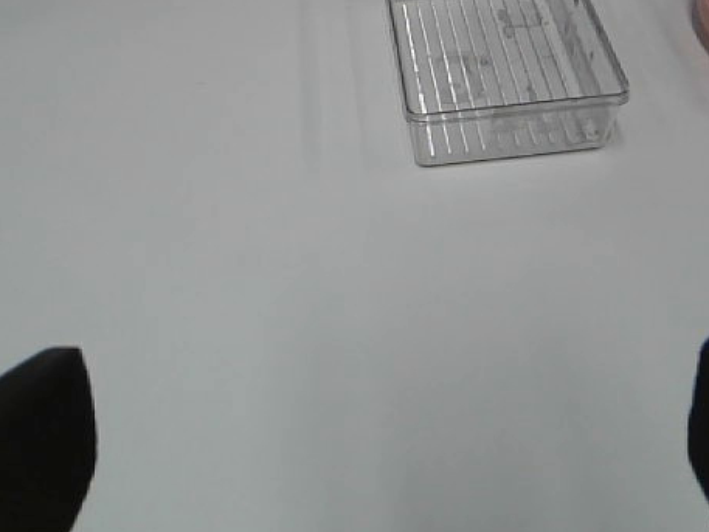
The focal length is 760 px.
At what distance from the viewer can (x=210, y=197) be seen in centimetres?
47.4

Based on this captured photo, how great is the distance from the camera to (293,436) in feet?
1.249

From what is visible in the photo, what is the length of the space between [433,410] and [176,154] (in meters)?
0.240

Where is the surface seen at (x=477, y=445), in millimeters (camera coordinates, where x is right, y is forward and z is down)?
(58, 370, 85)

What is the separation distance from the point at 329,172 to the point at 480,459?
0.660ft

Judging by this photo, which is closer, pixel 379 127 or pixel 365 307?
pixel 365 307

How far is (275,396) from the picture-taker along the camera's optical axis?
1.293 feet

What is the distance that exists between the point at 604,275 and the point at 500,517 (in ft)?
0.479

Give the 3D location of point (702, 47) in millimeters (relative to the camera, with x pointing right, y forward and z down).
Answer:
(246, 523, -154)

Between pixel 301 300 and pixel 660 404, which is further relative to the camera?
pixel 301 300

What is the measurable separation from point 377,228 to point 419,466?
144 mm

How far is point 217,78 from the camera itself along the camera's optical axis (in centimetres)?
53.9

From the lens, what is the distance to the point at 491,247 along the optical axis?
1.435 ft

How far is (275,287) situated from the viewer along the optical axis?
1.418 feet

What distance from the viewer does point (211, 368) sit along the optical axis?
40.6 centimetres

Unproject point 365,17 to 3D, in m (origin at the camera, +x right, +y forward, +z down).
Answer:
(0.008, 0.568, -0.188)

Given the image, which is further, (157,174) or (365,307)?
(157,174)

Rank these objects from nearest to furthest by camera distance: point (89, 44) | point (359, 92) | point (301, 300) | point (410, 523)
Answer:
point (410, 523)
point (301, 300)
point (359, 92)
point (89, 44)

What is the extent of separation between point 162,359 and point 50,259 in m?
0.101

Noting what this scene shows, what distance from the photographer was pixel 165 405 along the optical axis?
0.396m

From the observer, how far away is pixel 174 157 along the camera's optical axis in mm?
496

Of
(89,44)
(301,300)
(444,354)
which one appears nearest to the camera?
(444,354)

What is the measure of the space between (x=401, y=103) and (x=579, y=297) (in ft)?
0.607
